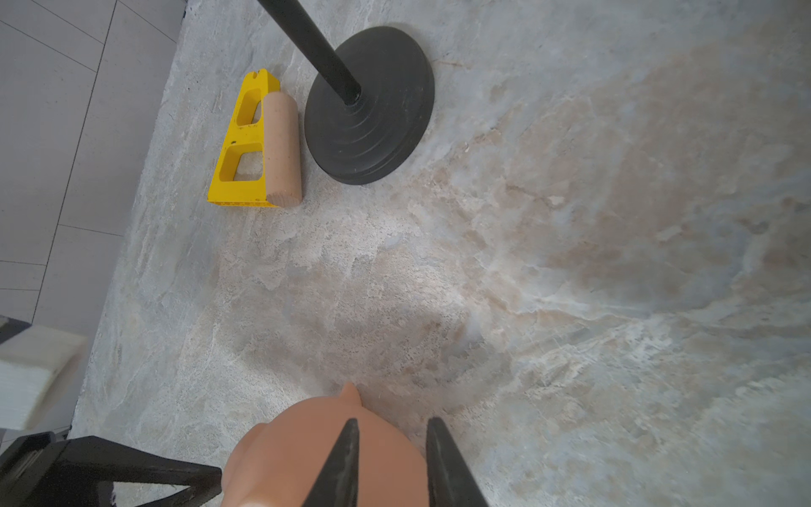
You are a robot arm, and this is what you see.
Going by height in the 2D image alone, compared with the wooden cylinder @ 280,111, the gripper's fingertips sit lower.
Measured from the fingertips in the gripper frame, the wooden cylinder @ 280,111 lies 0.104 meters to the left, 0.091 meters up and 0.226 meters forward.
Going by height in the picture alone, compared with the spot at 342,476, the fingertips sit higher.
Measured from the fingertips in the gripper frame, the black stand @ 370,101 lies 0.020 meters to the left, 0.098 meters up and 0.191 meters forward.
